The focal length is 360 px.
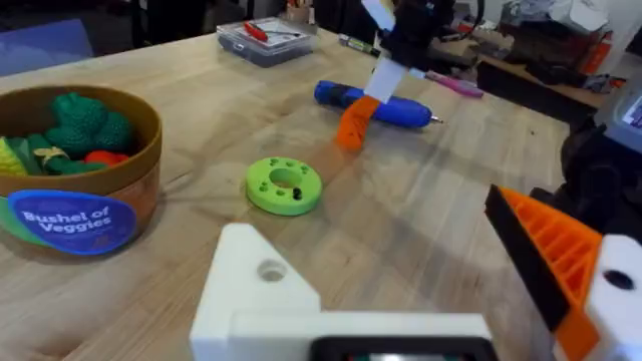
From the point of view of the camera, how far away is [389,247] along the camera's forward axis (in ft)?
1.307

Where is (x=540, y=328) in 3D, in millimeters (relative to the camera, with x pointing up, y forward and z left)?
(-140, 354, -216)

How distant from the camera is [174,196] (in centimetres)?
38.9

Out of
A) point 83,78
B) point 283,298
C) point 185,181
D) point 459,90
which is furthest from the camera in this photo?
point 459,90

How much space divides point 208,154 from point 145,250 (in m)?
0.164

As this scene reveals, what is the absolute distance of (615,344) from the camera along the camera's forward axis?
0.092m

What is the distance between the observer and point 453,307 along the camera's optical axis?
13.89 inches

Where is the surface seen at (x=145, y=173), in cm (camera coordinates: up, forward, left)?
(0.8, 29.3, 13.8)

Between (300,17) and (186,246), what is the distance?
751 mm

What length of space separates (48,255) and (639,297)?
37.4 centimetres

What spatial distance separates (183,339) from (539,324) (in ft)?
1.083

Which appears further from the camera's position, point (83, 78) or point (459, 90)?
point (459, 90)

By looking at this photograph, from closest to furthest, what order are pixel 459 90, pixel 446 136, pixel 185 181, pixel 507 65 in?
1. pixel 185 181
2. pixel 446 136
3. pixel 459 90
4. pixel 507 65

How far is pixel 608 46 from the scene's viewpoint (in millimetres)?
1776

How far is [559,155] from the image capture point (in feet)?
2.250

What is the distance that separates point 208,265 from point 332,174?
0.211 meters

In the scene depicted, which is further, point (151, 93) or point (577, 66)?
point (577, 66)

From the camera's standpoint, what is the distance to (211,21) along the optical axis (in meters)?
2.426

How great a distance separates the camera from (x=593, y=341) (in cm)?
9.7

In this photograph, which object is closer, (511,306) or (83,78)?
(511,306)

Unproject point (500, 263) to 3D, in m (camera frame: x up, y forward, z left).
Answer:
(-0.090, 0.416, -0.207)

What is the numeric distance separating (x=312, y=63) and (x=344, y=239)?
51.6 cm

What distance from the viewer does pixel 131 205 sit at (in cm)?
29.5
